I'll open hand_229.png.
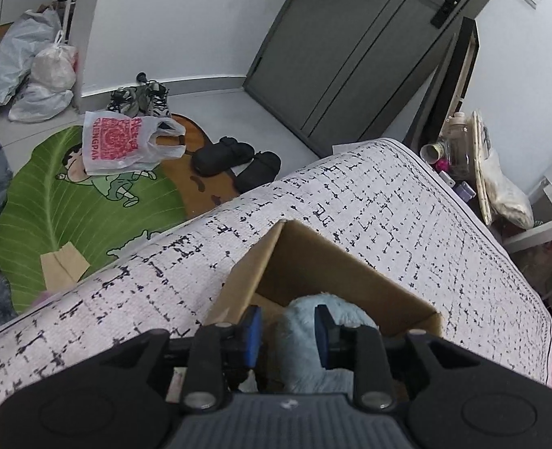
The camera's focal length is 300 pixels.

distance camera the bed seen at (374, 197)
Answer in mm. roughly 457 millimeters
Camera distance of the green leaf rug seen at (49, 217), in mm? roughly 648 millimeters
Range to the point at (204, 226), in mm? roughly 285 millimeters
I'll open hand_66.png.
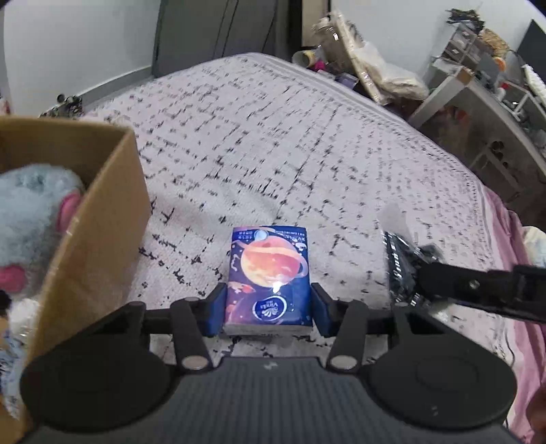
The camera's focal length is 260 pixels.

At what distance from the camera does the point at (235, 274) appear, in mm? roughly 149 millimeters
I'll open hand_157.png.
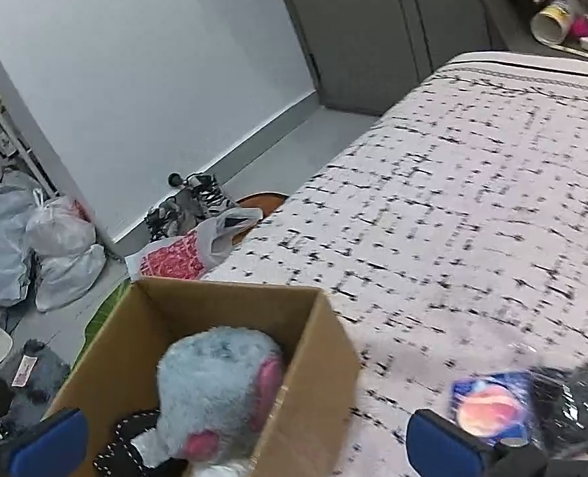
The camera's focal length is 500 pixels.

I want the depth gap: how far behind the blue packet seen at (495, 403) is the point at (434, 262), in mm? roughly 129 millimeters
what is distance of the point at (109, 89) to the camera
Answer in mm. roughly 1256 millimeters
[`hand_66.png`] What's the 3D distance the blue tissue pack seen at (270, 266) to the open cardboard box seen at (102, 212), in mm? roughly 99 millimeters
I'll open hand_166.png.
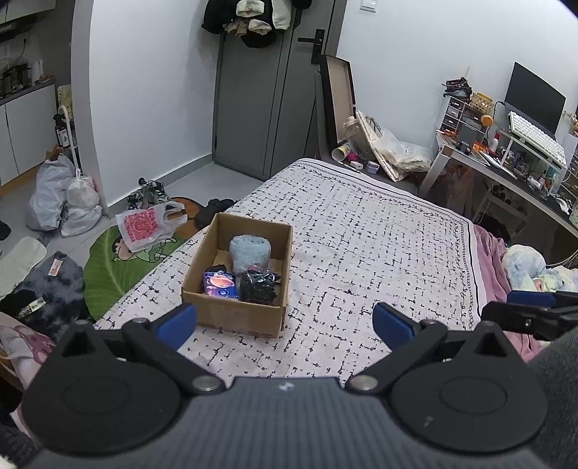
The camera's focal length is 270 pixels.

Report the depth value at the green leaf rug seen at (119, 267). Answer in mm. roughly 1028 millimeters
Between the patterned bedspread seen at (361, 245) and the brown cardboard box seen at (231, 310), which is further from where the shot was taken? the patterned bedspread
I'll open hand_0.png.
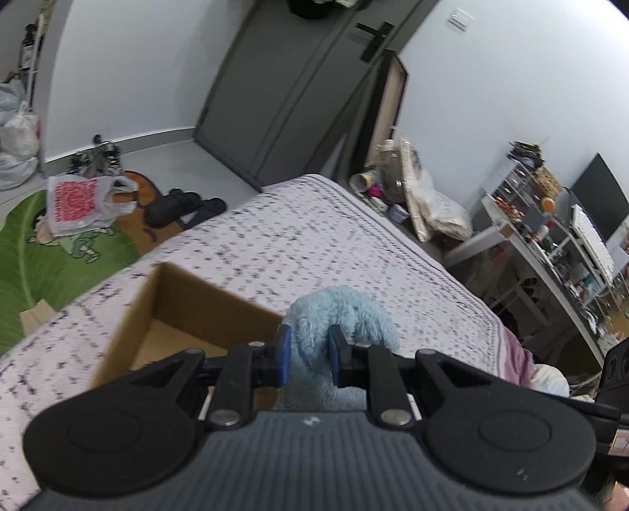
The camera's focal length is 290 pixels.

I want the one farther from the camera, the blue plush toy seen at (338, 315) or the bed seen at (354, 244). the bed
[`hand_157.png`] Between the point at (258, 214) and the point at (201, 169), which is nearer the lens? the point at (258, 214)
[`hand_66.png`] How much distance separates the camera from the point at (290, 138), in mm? roughly 322 millimeters
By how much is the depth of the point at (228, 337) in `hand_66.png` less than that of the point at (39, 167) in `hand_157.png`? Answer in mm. 1244 millimeters
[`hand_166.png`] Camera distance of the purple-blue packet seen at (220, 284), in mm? roughly 441 millimeters
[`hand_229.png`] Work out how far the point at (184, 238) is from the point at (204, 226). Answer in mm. roughly 26 millimeters
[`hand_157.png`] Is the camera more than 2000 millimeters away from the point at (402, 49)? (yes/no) no
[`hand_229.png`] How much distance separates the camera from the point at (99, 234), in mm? roughly 699 millimeters
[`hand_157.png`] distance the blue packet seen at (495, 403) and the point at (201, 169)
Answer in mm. roughly 1361 millimeters
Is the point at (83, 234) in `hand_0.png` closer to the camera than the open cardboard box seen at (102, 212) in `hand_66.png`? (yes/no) no
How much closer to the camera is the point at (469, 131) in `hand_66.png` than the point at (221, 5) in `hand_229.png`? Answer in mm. 325 millimeters
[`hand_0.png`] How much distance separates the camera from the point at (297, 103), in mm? roughly 1215 millimeters
